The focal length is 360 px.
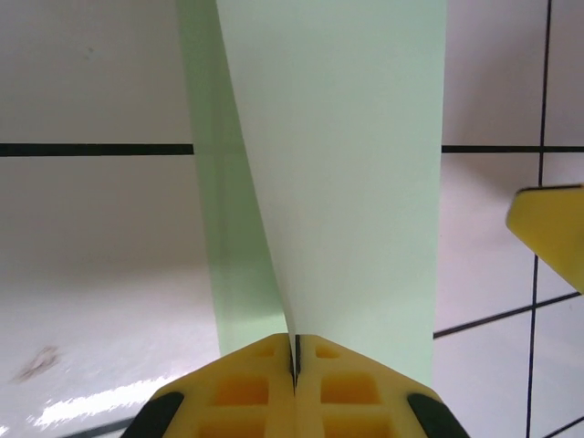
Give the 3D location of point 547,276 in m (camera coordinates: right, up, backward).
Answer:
(0.169, -0.037, -0.235)

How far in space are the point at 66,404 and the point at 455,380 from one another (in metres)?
0.194

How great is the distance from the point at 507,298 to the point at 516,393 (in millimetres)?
68

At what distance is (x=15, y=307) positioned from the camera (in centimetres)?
11.5

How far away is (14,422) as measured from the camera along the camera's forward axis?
11.8cm

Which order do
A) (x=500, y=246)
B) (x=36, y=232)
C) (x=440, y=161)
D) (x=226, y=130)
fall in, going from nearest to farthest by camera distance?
(x=36, y=232) → (x=226, y=130) → (x=440, y=161) → (x=500, y=246)

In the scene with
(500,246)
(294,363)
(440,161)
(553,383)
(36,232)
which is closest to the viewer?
(294,363)

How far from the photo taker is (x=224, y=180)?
0.139 meters

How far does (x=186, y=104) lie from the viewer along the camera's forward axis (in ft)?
0.429

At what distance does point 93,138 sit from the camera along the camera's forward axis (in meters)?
0.119

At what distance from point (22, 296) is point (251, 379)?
91 mm

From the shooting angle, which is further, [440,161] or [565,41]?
[565,41]

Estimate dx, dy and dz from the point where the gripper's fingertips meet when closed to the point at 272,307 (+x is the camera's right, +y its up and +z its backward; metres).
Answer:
(-0.009, -0.002, -0.059)

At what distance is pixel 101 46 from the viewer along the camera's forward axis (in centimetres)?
11.8

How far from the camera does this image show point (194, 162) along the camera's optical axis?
0.439ft

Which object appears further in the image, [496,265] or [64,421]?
[496,265]

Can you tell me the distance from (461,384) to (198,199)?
0.185 m

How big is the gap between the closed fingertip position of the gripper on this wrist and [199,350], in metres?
0.063

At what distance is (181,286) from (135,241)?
0.078ft

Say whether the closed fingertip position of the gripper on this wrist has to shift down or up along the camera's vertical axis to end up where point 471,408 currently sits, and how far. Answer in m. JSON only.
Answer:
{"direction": "down", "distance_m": 0.079}

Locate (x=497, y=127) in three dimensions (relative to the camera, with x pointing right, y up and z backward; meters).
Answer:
(0.116, 0.053, -0.201)

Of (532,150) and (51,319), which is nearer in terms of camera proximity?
(51,319)

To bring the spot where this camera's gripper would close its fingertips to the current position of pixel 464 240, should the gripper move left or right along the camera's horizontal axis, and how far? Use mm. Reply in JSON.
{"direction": "right", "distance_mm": 95}

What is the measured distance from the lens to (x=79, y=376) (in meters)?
0.125

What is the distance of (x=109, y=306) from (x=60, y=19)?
0.095 meters

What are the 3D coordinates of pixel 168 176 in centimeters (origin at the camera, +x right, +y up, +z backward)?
(-4.4, 1.6, -13.1)

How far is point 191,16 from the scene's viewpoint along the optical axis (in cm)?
12.8
